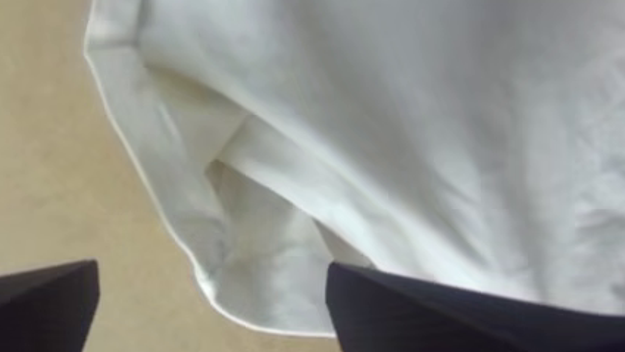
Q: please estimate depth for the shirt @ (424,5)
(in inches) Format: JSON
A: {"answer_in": 8.5}
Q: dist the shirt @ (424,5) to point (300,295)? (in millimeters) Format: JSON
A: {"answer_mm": 137}
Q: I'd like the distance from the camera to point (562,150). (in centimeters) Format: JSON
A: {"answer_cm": 21.4}
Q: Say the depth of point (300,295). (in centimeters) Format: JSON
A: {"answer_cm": 16.7}
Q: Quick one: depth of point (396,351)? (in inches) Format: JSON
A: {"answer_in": 3.2}
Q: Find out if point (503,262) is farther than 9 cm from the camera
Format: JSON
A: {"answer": true}
